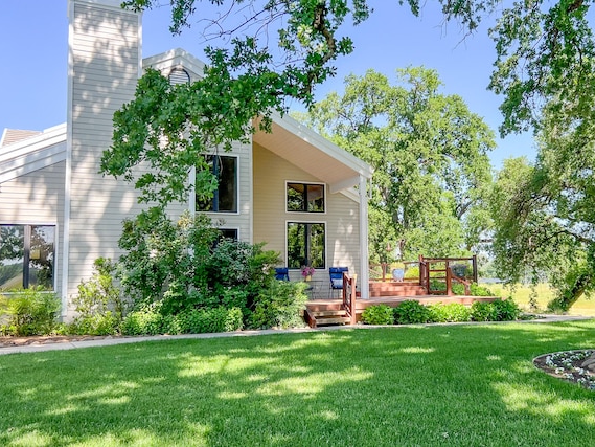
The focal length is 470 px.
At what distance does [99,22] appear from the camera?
37.6 ft

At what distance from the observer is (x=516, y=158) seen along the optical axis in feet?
74.6

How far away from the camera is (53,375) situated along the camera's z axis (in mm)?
5587

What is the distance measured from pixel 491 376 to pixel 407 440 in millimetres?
2169

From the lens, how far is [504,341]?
7.40 metres

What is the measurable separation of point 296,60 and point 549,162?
12682 millimetres

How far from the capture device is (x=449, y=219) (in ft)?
72.9

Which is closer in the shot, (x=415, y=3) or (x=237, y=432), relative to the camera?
(x=237, y=432)

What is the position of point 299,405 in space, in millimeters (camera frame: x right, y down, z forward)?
(20, 1593, 4075)

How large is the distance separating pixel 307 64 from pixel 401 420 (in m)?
3.66

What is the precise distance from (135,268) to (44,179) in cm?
320

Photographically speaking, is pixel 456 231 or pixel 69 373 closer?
pixel 69 373

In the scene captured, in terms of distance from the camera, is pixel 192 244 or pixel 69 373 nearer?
pixel 69 373

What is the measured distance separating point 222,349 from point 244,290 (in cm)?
348

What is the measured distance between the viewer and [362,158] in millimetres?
22368

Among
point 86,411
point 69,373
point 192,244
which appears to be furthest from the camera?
point 192,244

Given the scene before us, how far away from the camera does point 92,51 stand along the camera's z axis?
11.3 meters

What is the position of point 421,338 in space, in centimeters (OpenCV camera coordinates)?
(213, 197, 789)

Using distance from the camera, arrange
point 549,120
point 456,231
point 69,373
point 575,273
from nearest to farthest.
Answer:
point 69,373 < point 549,120 < point 575,273 < point 456,231

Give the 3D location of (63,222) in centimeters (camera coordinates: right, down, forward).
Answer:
(-549, -2, 1110)

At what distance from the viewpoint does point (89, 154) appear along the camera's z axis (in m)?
11.0

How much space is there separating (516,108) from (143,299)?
27.2ft

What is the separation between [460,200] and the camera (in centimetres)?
2518
